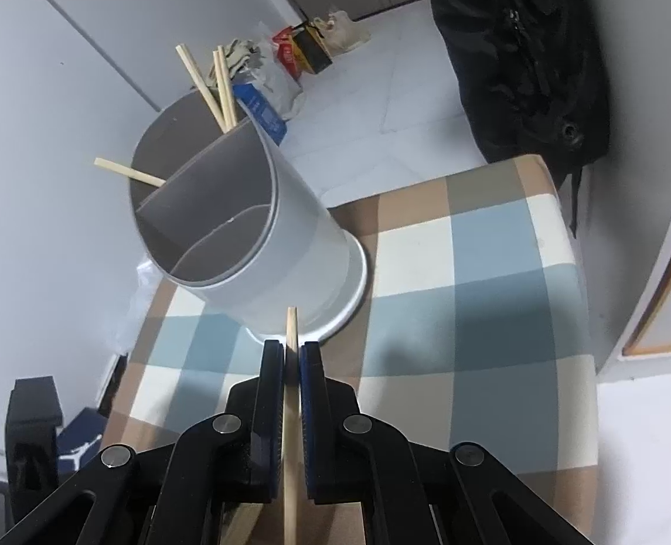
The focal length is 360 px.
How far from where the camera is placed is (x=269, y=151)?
193 mm

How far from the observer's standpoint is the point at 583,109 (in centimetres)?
24.9

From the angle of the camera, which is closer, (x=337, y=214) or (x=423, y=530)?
(x=423, y=530)

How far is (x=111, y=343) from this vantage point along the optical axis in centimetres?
98.4

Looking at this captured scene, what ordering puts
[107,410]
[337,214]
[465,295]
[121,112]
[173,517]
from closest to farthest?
[173,517]
[465,295]
[337,214]
[107,410]
[121,112]

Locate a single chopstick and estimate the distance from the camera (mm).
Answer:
(292, 437), 122 mm

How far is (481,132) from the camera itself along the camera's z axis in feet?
1.196

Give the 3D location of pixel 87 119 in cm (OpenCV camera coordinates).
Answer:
(-82.6, -51.9, 92.4)

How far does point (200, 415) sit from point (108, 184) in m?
1.056

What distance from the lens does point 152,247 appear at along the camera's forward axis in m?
0.220

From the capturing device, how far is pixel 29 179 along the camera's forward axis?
0.757m

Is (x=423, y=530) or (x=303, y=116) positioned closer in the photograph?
(x=423, y=530)

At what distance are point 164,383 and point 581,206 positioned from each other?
2.149 feet

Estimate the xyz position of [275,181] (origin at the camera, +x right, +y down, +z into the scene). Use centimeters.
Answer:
(-3.2, -5.0, 19.1)

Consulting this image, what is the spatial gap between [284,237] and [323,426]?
5.33 inches

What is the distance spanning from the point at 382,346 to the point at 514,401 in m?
0.098

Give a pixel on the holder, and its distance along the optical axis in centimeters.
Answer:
(259, 226), 20.4 centimeters

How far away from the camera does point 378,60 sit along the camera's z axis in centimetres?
146.6

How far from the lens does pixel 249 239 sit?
0.686ft
